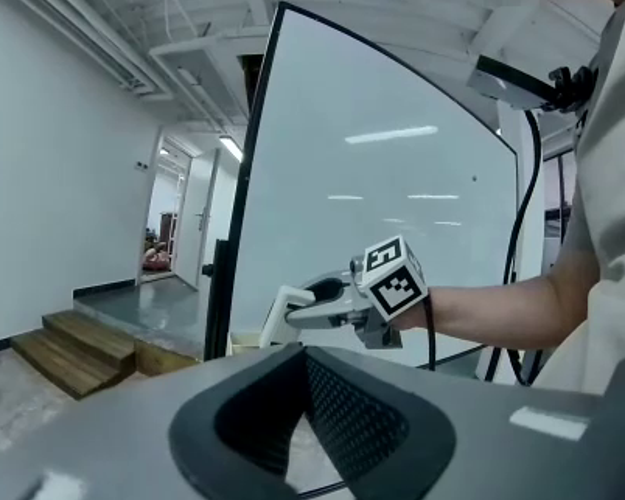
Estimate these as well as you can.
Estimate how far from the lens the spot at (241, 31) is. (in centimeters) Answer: It's about 130.7 cm away.
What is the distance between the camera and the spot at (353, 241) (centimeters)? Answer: The spot at (353, 241) sits about 50.8 cm away.
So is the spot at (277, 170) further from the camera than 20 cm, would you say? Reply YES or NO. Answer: YES.
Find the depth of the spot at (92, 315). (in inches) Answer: Estimated at 60.8 in.
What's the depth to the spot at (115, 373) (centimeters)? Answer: I'd estimate 120.5 cm.
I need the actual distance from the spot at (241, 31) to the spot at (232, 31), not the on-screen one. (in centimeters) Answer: It comes to 8.0 cm.
